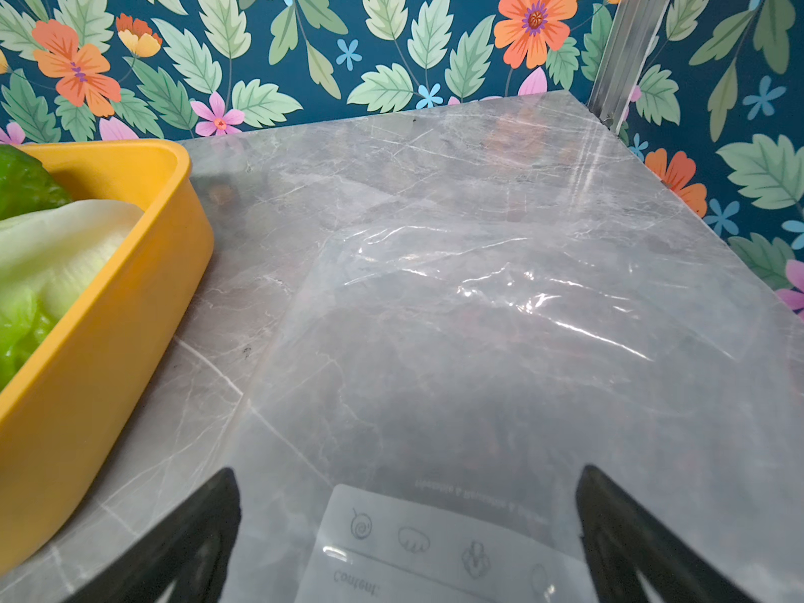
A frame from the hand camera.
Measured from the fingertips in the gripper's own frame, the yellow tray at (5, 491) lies 14 cm to the left, 3 cm down and 2 cm forward.
